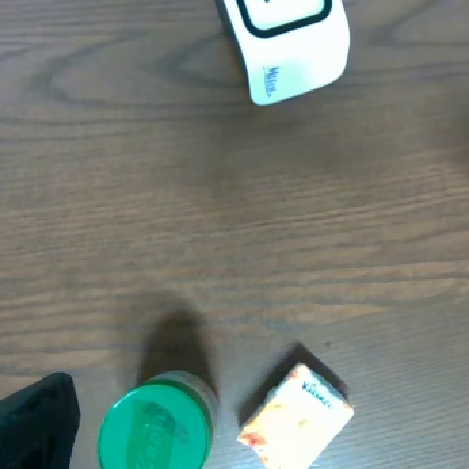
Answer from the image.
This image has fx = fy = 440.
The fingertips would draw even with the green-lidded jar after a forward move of 0.11m.
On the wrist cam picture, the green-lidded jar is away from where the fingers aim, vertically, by 0.14m down.
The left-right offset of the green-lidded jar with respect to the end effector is 0.07m left.
